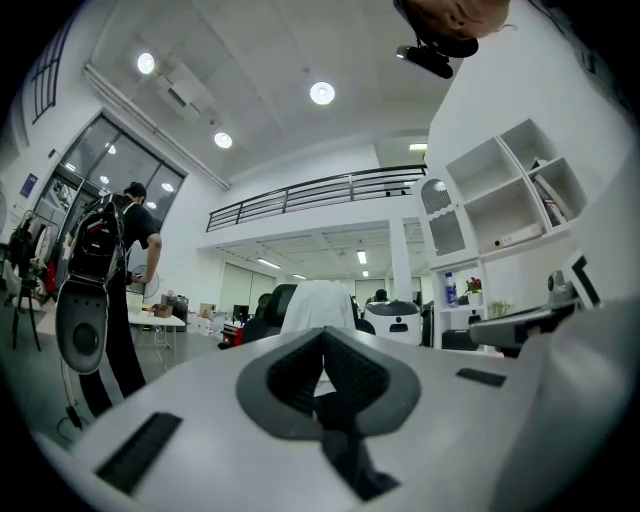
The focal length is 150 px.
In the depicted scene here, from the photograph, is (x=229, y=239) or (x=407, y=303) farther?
(x=229, y=239)

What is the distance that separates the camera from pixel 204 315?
365.1cm

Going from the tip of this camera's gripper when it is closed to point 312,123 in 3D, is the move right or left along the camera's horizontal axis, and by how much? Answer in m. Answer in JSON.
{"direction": "left", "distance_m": 0.232}

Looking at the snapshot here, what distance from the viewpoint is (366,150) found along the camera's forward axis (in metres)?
3.29

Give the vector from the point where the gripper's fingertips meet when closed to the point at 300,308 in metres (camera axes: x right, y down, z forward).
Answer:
(-0.081, 0.128, 0.394)

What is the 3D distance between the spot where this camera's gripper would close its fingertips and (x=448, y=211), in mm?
1032

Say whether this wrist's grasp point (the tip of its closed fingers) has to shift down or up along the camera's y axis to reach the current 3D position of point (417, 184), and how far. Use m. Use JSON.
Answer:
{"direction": "up", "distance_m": 0.587}

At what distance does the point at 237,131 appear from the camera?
3.03 metres

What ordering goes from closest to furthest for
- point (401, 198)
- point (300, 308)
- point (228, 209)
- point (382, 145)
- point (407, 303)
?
point (300, 308) < point (407, 303) < point (401, 198) < point (382, 145) < point (228, 209)

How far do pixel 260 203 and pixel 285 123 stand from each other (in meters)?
2.18

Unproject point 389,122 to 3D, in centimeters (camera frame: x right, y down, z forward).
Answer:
(166.3, -328.8, 277.0)

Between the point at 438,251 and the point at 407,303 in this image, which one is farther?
the point at 407,303

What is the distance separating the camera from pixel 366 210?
8.253ft

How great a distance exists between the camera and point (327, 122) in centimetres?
297.5

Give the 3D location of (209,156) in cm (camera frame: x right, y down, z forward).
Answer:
(-336.2, -301.1, 340.4)

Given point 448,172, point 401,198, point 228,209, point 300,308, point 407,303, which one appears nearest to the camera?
point 300,308

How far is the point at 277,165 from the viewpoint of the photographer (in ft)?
13.30

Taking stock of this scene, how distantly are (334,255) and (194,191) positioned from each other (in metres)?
4.63

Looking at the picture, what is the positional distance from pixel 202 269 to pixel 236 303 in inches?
72.71

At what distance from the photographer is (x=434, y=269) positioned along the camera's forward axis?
2.587 ft

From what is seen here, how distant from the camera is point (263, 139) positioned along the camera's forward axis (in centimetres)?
335.8

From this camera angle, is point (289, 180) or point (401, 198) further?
point (289, 180)

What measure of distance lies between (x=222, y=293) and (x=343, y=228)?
4.58 m

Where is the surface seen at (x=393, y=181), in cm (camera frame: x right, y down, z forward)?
(146.3, -152.9, 270.9)

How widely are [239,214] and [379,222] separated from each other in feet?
11.48

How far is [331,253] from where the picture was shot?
14.389ft

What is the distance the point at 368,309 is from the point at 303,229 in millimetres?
1922
